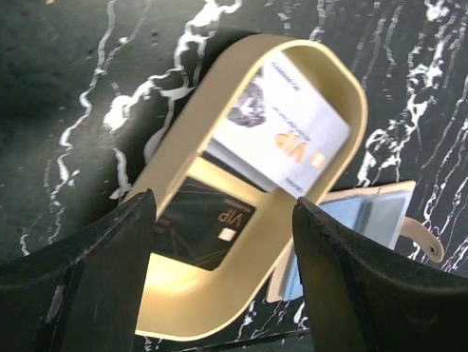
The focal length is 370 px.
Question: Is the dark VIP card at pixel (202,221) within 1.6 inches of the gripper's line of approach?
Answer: no

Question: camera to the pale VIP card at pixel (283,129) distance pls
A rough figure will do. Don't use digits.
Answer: eight inches

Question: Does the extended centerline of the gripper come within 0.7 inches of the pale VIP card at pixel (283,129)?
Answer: no

